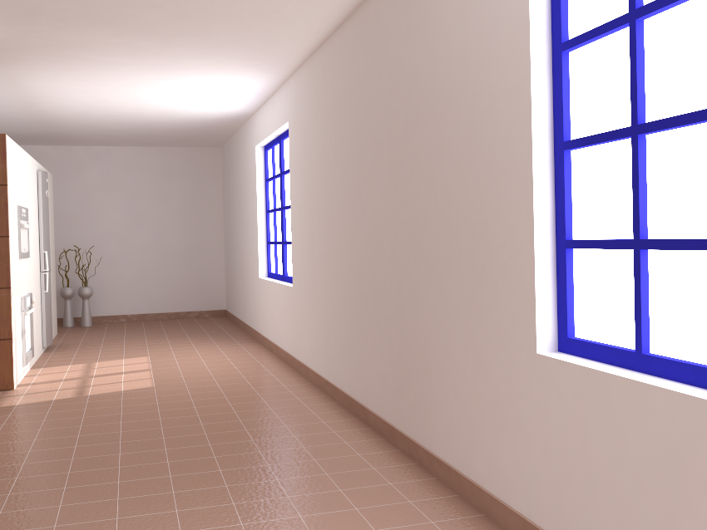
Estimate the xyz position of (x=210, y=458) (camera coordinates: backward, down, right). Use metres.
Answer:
(-3.85, 1.00, -0.74)

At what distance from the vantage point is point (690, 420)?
1883 mm

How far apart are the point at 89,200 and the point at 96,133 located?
4.94 feet

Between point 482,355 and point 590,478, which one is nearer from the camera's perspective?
point 590,478

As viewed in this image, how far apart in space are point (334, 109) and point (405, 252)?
1574 millimetres

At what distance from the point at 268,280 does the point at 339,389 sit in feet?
8.84

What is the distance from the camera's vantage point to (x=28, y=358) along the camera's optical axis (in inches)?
254

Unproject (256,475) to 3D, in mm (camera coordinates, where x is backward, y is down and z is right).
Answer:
(-3548, 1008, -463)

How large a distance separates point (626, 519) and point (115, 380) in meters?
4.80

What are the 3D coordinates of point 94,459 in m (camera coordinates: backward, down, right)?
(-3.86, 1.02, -1.35)

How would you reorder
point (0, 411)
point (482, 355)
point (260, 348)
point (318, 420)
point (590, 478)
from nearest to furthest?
point (590, 478)
point (482, 355)
point (318, 420)
point (0, 411)
point (260, 348)

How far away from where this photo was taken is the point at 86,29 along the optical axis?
4.66 metres

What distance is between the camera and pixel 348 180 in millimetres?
4672

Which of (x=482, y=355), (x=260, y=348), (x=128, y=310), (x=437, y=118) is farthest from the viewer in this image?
(x=128, y=310)

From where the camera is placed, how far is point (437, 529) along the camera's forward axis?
2855mm

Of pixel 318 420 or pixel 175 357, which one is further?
pixel 175 357

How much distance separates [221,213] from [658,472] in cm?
936

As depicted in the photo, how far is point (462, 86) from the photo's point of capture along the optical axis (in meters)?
3.06

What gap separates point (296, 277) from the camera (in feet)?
20.5

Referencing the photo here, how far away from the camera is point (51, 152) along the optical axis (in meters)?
10.1

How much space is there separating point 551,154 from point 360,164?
77.7 inches

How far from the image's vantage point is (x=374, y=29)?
4093mm

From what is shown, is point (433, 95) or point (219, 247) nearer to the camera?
point (433, 95)
